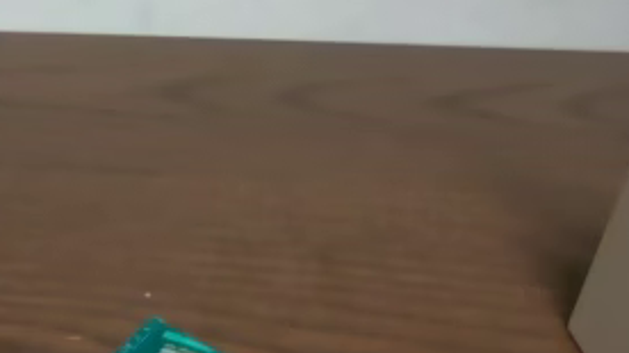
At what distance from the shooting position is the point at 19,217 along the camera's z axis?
0.39 meters

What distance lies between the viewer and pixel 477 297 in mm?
377

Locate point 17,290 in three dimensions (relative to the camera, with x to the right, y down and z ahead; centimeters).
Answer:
(-14.3, 5.5, 34.0)

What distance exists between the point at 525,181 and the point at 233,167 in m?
0.18

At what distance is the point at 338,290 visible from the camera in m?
0.37

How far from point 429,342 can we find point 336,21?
0.34 meters

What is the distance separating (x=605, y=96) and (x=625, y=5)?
0.10 m

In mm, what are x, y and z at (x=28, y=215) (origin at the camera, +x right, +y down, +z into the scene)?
(-157, 22, 388)

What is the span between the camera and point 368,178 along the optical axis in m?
0.46

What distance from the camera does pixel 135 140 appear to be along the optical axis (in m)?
0.47

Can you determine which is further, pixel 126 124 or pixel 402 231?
pixel 126 124

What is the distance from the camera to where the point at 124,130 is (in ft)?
1.55

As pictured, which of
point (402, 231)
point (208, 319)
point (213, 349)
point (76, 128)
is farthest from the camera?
point (76, 128)

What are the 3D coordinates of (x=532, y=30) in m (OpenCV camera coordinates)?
(0.174, -0.120, 0.639)

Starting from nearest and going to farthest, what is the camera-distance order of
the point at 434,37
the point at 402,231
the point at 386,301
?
the point at 386,301, the point at 402,231, the point at 434,37

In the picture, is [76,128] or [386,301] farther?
[76,128]

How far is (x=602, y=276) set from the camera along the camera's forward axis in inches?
13.26

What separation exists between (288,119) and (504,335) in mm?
213

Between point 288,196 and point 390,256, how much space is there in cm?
7.0

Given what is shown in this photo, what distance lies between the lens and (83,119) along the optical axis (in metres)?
0.48

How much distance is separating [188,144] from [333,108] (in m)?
0.12

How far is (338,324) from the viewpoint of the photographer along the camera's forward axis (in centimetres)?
35.0

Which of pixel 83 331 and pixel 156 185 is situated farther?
pixel 156 185
